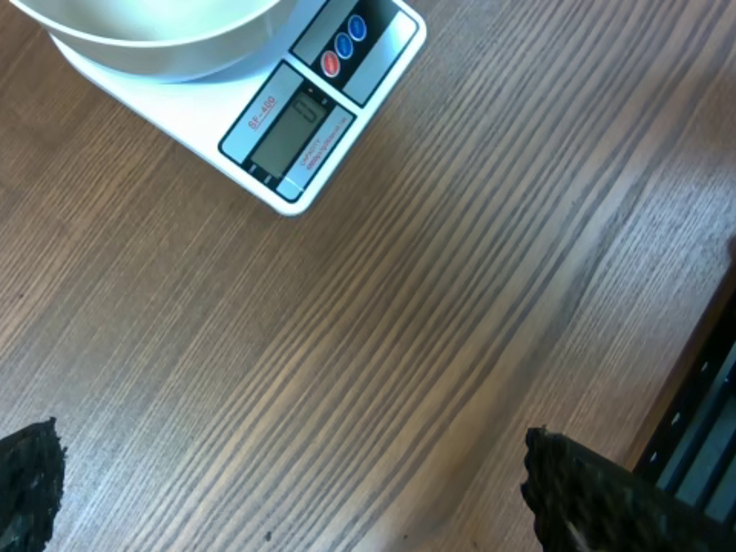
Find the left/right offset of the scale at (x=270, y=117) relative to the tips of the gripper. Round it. 0.02 meters to the left.
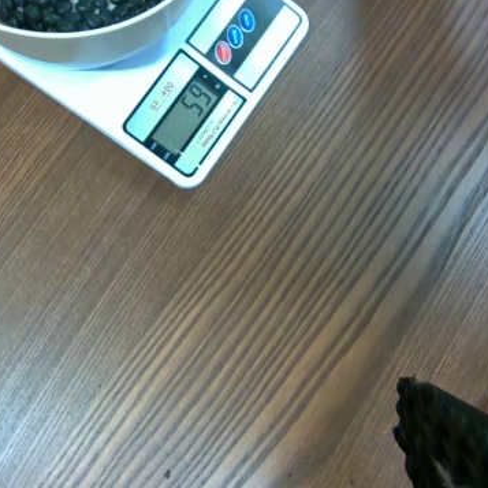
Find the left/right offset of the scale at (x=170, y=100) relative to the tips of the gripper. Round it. 0.02 meters to the left.
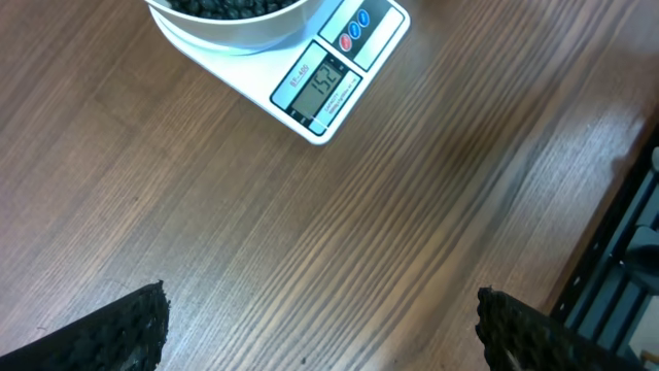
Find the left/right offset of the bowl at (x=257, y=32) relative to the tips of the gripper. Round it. 0.05 meters to the left.
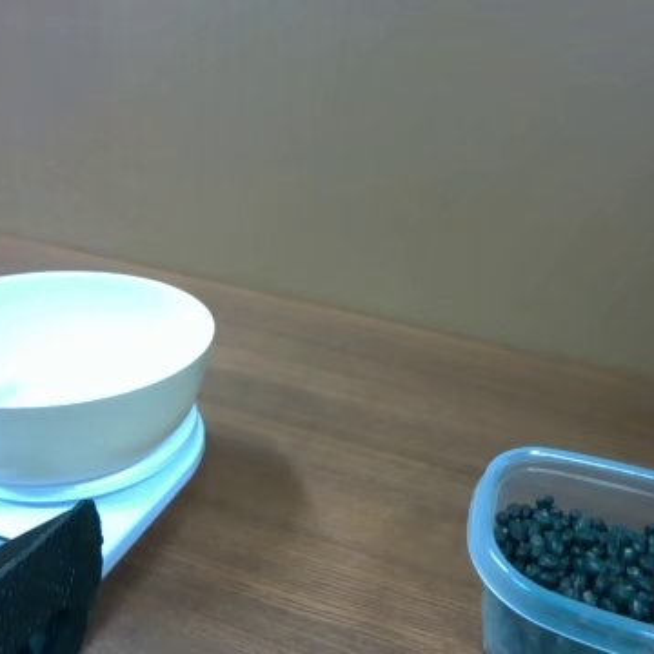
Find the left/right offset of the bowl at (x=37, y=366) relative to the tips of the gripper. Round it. 0.23 meters to the left.
